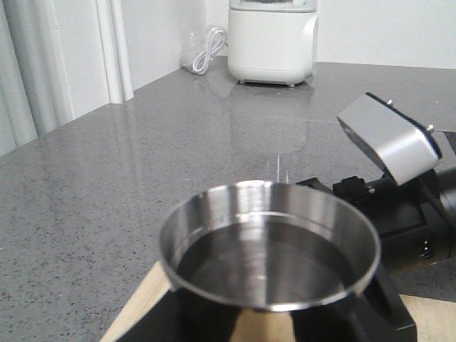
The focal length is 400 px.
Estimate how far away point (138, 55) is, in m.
0.892
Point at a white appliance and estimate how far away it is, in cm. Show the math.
Position in the image: (272, 42)
Opposite edges: (228, 43), (316, 43)
Size in the image = 316 - 228 = 88 px
Actual size ≈ 20.4 cm
Depth = focal length × actual size / size in the image = 400 × 20.4 / 88 = 92.7 cm
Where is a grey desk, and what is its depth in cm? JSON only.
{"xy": [99, 206], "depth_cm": 44.9}
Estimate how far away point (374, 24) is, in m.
1.199
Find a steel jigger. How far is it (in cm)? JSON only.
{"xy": [270, 247], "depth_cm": 10.9}
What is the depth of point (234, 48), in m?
0.948
